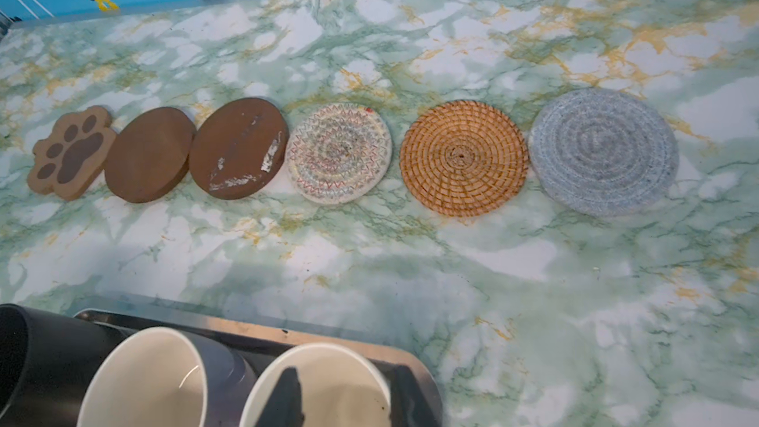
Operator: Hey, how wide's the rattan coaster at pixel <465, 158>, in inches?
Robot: approx. 4.1 inches
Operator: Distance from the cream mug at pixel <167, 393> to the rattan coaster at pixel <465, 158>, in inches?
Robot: approx. 11.6 inches
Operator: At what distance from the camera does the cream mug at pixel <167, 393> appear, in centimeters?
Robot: approx. 29.2 centimeters
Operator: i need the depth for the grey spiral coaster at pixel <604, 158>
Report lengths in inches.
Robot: approx. 12.1 inches
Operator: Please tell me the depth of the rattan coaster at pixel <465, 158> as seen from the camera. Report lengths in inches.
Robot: approx. 13.2 inches
